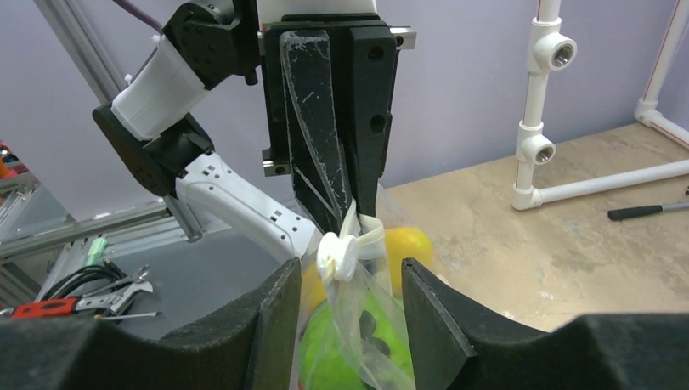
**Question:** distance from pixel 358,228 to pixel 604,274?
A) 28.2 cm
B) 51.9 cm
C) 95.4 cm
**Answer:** B

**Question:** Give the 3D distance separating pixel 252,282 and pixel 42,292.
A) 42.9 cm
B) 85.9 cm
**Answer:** A

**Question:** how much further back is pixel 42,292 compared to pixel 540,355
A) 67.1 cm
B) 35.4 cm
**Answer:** A

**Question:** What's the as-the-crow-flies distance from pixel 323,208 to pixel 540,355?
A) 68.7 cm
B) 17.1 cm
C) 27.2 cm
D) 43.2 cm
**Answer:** B

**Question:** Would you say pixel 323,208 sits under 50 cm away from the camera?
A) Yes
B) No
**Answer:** A

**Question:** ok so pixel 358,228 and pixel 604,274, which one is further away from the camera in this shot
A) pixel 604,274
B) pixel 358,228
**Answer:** A

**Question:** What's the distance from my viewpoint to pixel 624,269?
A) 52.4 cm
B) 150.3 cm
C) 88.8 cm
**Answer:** A

